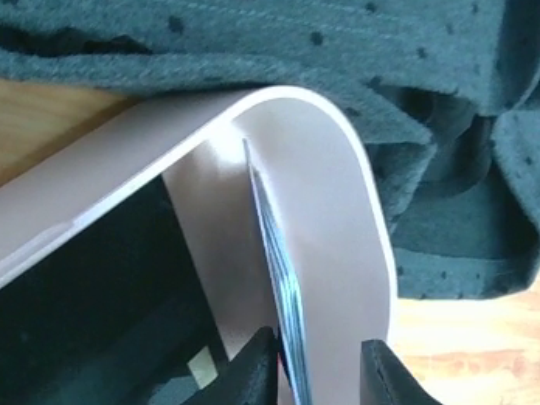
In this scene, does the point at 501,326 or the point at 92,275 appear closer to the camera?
the point at 92,275

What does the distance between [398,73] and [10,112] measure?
0.107 meters

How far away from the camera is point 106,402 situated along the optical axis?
154 millimetres

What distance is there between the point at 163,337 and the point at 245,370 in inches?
2.14

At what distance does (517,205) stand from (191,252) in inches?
8.79

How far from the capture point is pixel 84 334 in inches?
5.91

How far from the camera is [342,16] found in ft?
0.621

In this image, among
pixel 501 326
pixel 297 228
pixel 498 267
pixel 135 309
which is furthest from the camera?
pixel 501 326

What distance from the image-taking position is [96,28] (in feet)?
0.492

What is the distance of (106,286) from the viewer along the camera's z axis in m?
0.154

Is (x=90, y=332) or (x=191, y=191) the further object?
(x=191, y=191)

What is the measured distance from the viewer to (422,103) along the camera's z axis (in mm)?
218

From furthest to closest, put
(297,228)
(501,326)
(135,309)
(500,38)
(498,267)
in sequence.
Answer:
(501,326)
(498,267)
(500,38)
(297,228)
(135,309)

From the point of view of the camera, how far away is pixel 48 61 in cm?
12.4

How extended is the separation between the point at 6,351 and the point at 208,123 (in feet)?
0.201

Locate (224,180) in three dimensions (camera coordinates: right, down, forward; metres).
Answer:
(-0.011, -0.005, 0.177)

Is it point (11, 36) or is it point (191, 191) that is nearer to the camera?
point (11, 36)

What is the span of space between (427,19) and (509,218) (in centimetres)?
16.0

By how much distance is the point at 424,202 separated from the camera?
28.3 cm

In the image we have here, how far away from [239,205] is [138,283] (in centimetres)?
3.5

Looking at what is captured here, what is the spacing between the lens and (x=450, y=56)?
0.220m

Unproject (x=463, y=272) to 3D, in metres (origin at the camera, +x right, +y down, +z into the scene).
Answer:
(0.094, 0.034, 0.317)

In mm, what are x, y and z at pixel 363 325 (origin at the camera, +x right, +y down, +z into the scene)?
(27, 36, 192)
